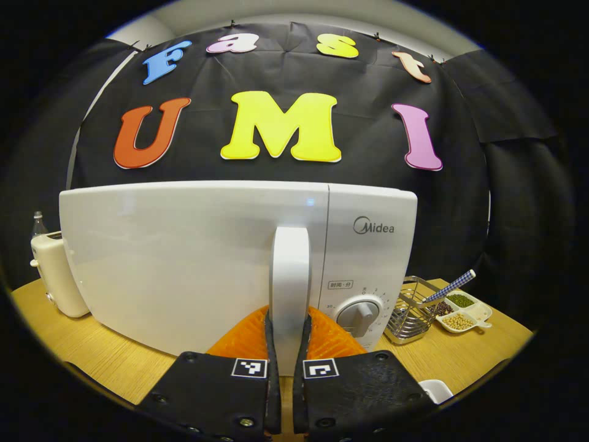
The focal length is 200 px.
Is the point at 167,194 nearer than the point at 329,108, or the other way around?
the point at 167,194

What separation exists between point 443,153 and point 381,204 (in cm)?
69.2

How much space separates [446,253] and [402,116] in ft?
1.88

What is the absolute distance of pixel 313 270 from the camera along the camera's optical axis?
0.13m

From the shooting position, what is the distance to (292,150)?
1.685ft

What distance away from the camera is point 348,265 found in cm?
12.7

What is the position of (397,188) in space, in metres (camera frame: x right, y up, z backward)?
(0.310, 0.113, -0.523)

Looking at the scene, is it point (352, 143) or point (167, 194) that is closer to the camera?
point (167, 194)

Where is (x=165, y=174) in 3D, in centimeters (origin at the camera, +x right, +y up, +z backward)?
(-38.6, 16.2, -48.2)

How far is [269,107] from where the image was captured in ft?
1.66

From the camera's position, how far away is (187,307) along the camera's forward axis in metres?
0.13

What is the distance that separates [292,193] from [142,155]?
0.65 m

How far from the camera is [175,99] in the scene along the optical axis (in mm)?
463

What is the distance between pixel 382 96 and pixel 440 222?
0.55m

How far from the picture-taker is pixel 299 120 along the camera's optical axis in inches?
20.20

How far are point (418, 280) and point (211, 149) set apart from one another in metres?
0.61

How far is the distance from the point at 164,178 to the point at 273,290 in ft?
1.86

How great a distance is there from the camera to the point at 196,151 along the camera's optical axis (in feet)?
1.61

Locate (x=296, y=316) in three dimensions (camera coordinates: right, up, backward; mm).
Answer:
(1, -65, -106)

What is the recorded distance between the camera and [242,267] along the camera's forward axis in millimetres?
125

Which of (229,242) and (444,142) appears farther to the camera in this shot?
(444,142)
